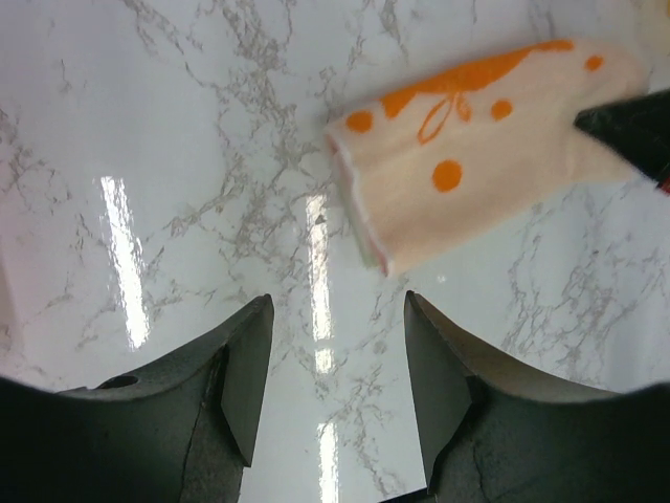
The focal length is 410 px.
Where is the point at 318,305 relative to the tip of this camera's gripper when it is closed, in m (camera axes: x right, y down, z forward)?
(-0.016, 0.023, 0.180)

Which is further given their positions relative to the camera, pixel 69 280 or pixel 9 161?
pixel 69 280

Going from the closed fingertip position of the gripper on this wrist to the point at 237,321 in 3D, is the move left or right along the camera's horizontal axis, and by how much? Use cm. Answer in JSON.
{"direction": "left", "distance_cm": 2.7}

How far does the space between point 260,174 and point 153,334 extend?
5.41 inches

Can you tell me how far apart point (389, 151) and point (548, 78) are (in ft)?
0.470

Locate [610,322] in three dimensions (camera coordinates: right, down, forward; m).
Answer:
(0.298, 0.076, 0.449)

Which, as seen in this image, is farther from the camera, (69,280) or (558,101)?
(558,101)

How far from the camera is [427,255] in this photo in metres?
0.321

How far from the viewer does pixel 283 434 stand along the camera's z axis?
0.346 m

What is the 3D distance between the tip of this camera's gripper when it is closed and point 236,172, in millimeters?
170

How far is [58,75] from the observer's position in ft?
0.785

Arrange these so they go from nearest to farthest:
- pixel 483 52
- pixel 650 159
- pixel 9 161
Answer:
pixel 9 161 < pixel 650 159 < pixel 483 52

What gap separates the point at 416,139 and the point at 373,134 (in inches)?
1.39

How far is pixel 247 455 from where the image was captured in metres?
0.111

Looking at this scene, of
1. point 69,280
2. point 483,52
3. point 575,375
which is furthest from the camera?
point 575,375

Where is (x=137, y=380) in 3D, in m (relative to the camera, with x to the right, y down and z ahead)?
(-0.037, 0.023, 0.074)

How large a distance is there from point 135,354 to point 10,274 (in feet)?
0.302

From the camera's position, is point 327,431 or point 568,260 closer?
point 327,431

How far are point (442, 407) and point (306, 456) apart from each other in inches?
12.04

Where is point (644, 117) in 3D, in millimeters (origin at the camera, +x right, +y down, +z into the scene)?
(218, -97, 292)

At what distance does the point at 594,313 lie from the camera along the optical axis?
0.437m

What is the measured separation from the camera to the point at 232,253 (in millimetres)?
297

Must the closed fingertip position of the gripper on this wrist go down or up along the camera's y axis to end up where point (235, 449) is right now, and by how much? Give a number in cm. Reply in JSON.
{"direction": "down", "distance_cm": 2.9}

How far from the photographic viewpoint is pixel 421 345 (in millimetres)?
119

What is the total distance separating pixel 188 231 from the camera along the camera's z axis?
0.284 metres

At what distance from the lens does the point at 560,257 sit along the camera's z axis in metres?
0.402
